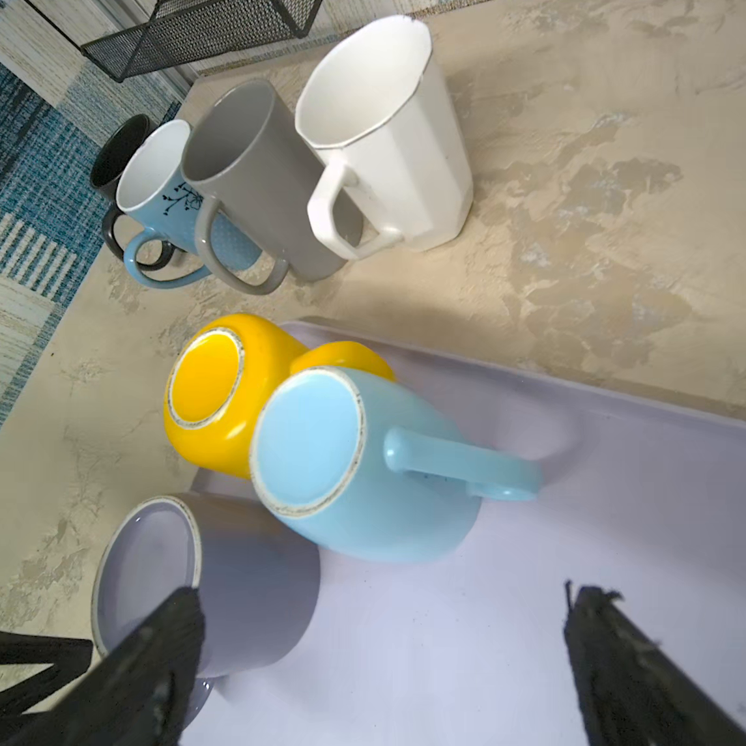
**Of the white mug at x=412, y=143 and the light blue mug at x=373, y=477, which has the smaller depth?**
The light blue mug is in front.

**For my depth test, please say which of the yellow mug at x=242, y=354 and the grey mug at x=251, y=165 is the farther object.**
The grey mug is the farther one.

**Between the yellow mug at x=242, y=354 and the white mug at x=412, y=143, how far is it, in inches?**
~5.3 inches

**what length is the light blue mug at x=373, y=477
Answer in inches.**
Approximately 4.5 inches.

